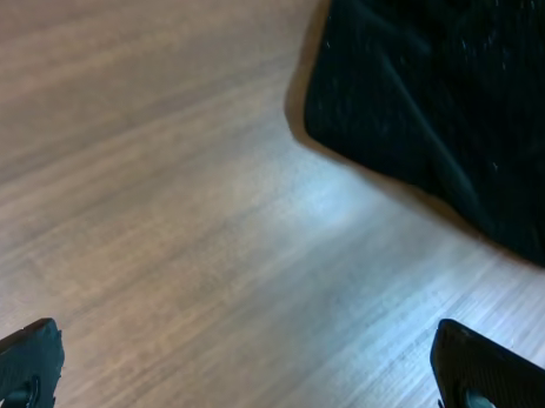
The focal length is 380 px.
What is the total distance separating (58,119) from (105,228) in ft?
0.278

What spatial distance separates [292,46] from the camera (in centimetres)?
35.4

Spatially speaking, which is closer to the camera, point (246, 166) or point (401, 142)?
point (246, 166)

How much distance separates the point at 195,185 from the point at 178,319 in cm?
10.0

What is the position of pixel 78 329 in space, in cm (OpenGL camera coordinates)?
(-12.8, -8.3, -24.3)

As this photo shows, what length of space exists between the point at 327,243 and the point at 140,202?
15.8 cm

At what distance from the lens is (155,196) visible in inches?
10.97

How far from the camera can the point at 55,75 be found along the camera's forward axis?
265 millimetres

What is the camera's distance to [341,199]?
0.345 m

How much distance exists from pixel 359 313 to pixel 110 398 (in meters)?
0.204

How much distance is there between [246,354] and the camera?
28.5 cm

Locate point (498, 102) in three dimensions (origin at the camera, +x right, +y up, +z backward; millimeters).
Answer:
(196, 88, -342)

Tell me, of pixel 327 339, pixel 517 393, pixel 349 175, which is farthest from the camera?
pixel 349 175

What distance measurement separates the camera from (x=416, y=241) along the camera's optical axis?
37.1 centimetres

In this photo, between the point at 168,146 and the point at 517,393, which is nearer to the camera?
the point at 517,393

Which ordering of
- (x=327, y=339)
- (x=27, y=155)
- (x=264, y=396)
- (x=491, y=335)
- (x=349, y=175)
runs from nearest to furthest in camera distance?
(x=27, y=155)
(x=264, y=396)
(x=327, y=339)
(x=349, y=175)
(x=491, y=335)

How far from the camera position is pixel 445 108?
0.356 metres

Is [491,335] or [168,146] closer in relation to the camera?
[168,146]

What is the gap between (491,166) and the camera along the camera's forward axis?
1.198ft

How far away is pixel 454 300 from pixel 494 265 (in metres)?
0.070

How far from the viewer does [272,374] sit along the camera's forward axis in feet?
0.953

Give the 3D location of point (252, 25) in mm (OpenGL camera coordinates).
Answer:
(-19, 161, -341)
